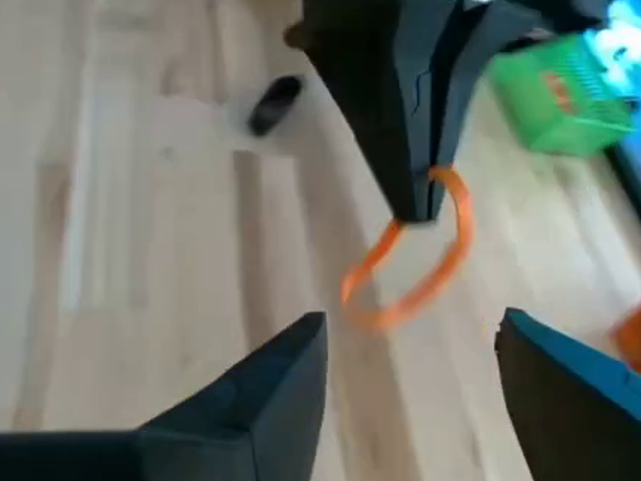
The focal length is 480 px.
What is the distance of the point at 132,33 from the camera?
1.153 feet

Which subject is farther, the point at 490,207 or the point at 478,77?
the point at 490,207

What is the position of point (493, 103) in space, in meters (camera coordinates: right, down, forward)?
(0.177, -0.140, 0.477)

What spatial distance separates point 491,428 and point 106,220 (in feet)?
0.826

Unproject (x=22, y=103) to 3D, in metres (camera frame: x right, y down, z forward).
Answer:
(-0.167, -0.078, 0.292)

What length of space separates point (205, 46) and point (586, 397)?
1.207ft

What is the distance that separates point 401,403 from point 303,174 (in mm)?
164

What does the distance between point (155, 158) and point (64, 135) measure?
0.159 ft

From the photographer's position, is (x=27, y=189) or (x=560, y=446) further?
(x=27, y=189)

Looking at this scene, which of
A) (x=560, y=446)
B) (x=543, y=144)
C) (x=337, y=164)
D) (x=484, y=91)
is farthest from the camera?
(x=484, y=91)

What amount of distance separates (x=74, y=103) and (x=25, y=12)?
78mm

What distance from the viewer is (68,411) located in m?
0.218

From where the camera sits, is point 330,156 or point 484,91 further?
point 484,91

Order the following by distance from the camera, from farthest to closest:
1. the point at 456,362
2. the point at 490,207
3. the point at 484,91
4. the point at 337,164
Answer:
the point at 484,91
the point at 490,207
the point at 337,164
the point at 456,362

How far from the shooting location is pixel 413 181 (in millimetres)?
156

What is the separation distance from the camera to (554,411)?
7.4 cm

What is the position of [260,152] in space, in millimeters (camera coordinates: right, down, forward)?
(-39, -60, 334)

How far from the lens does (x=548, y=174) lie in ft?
1.467

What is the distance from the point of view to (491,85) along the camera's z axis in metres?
0.494

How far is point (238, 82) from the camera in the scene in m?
0.362

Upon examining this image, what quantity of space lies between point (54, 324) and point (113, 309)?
0.025m

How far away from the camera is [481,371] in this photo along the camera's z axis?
0.988 ft

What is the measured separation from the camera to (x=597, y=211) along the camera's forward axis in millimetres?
444
